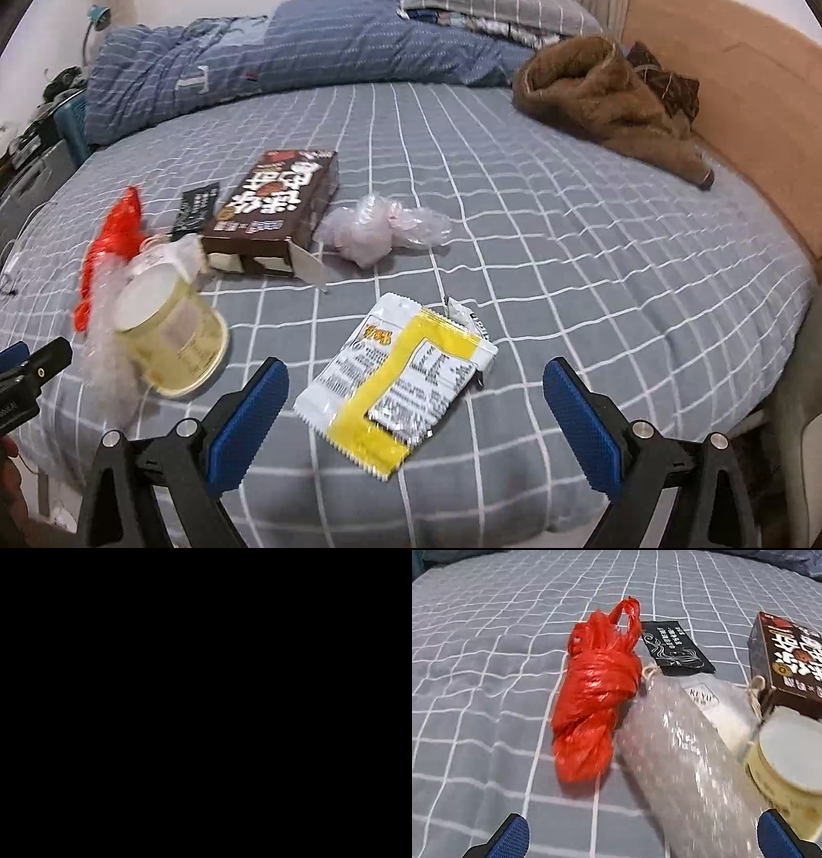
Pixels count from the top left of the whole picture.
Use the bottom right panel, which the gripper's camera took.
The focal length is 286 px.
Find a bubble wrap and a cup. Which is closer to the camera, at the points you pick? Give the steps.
Bubble wrap: at (686, 787), depth ≈ 16.0 cm
Cup: at (797, 778), depth ≈ 13.9 cm
Compare the depths: 13.9 < 16.0
Closer: cup
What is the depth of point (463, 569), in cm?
58.6
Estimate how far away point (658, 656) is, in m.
0.304
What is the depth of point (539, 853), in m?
0.164
